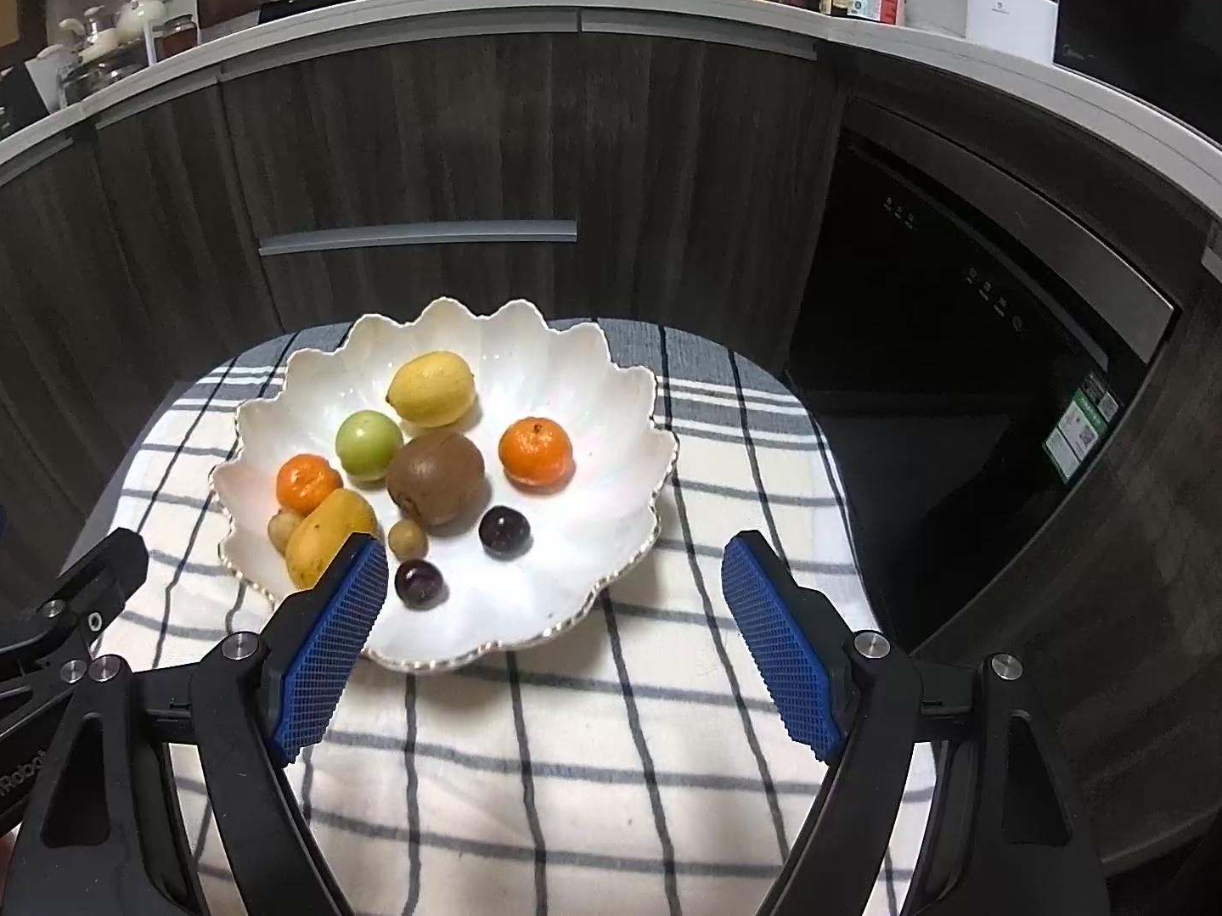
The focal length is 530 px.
the kiwi at (x=435, y=477) real width ... 59 mm
farthest of the white scalloped bowl at (x=595, y=526) and the checked cloth at (x=619, y=768) ... The white scalloped bowl
the checked cloth at (x=619, y=768) to the white scalloped bowl at (x=595, y=526) straight line ... 145 mm
